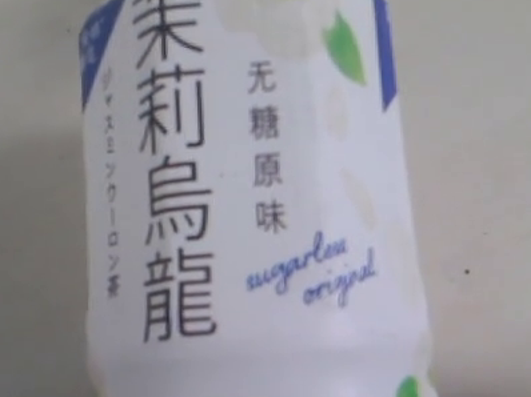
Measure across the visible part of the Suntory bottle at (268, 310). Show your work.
Physical size ≈ 5.9 cm
Edge pixels: (87, 315), (427, 306)
Apparent size = √((427 - 87)² + (315 - 306)²) = 340 px
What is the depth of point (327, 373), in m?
0.10
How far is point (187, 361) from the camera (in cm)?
9.7
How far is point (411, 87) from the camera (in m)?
0.16
